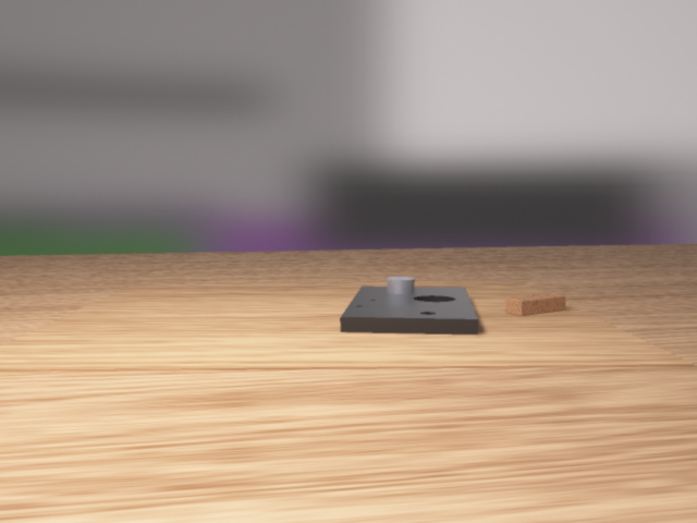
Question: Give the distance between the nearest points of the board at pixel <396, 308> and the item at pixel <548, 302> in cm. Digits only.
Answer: 2.9

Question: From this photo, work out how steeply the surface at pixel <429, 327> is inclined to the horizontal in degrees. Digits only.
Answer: 90

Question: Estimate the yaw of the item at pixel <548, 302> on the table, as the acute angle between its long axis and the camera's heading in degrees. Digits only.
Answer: 59

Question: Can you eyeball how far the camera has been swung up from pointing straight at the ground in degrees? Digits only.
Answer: 84

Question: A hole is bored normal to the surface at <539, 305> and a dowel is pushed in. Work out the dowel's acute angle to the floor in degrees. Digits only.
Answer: 1

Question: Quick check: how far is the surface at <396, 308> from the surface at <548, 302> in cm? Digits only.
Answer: 13.6

